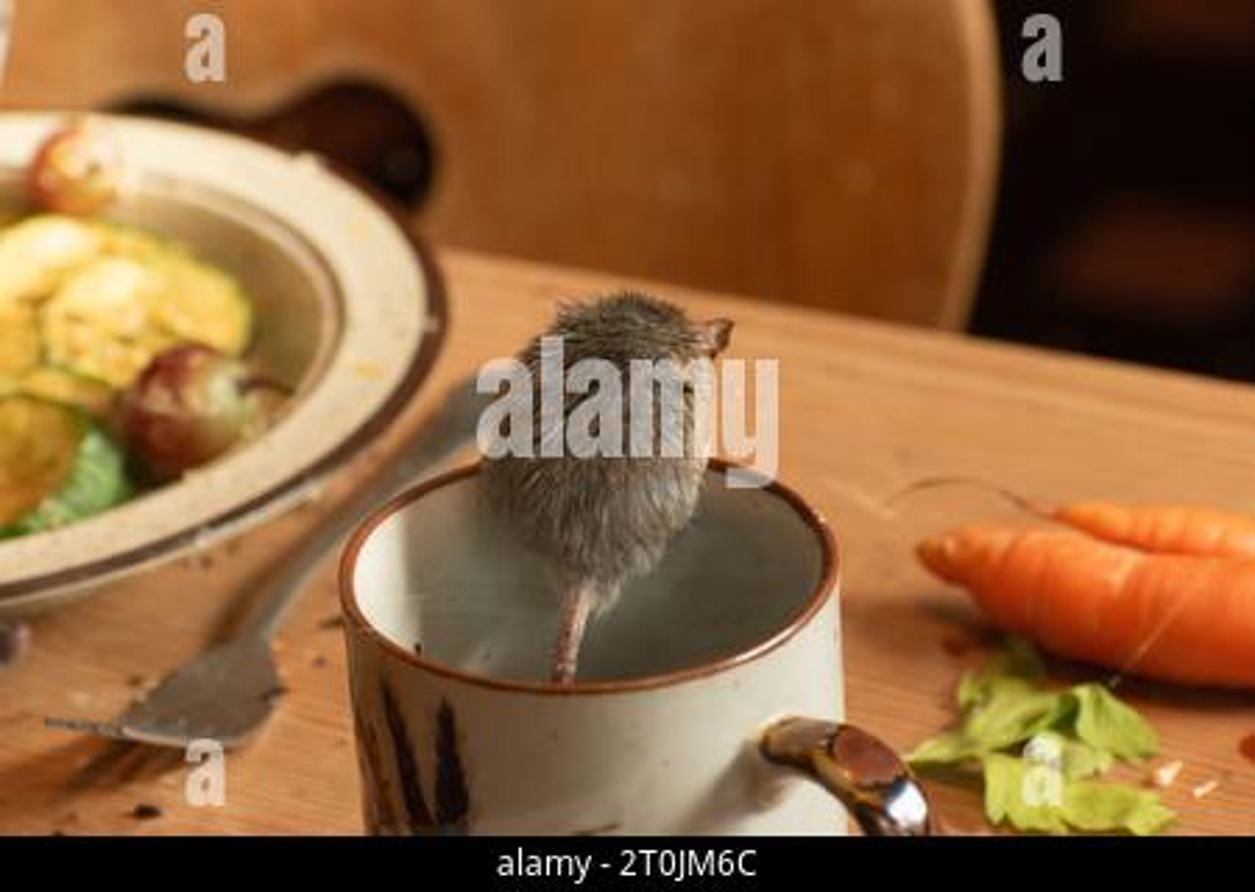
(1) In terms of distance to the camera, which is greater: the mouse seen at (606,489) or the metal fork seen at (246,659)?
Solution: metal fork
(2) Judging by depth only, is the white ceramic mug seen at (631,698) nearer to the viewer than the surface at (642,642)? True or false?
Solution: true
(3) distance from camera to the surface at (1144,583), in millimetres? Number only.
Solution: 686
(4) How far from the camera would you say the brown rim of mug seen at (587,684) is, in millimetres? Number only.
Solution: 525
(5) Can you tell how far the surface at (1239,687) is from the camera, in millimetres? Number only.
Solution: 680
